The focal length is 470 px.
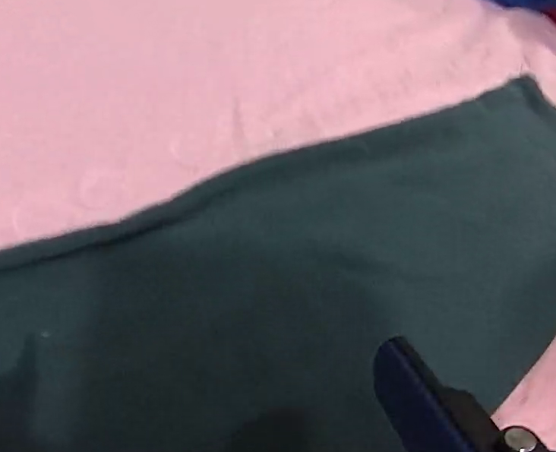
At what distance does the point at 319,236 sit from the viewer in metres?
0.174

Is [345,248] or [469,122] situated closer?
[345,248]

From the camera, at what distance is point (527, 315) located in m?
0.161

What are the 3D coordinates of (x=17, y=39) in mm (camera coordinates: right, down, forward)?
(-168, -125, 256)

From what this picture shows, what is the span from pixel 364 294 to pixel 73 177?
0.133 m

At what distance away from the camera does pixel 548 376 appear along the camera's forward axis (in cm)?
15.0

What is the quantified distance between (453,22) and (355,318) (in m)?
0.309

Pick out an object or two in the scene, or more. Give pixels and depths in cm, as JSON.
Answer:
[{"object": "pink sheet", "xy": [45, 46], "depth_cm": 25.2}]

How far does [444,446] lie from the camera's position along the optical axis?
0.081 meters

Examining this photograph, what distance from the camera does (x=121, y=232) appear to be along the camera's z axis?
165mm

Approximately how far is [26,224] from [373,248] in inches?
5.50

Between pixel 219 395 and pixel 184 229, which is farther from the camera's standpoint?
pixel 184 229

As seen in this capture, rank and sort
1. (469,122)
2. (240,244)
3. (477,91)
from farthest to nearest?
(477,91) > (469,122) > (240,244)

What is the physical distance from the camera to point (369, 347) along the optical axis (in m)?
0.148

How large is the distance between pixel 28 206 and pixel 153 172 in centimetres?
5.7

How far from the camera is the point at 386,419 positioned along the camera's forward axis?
0.133 m

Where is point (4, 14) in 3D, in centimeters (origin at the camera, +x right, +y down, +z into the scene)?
(-19.4, -15.8, 27.4)

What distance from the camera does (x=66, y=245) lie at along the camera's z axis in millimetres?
159
